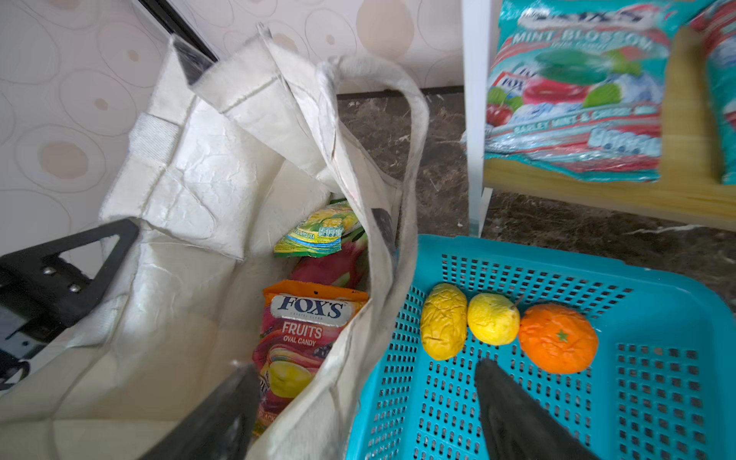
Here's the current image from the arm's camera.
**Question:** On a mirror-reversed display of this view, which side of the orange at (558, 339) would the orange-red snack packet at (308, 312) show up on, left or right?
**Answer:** Right

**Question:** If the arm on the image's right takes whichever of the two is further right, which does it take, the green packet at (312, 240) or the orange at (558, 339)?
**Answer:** The orange

